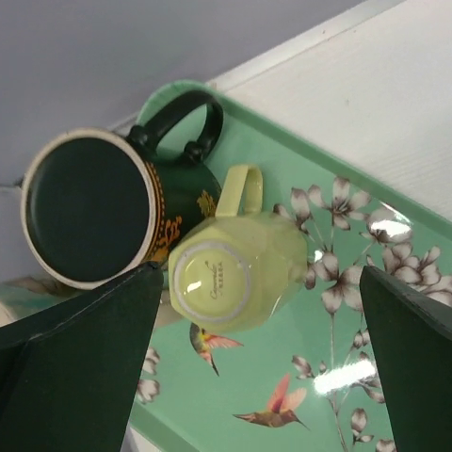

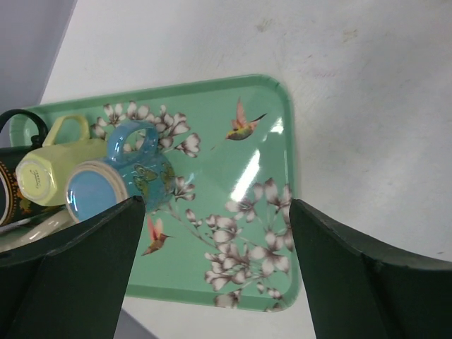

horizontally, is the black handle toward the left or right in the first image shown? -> left
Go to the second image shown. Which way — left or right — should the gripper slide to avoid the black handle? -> right
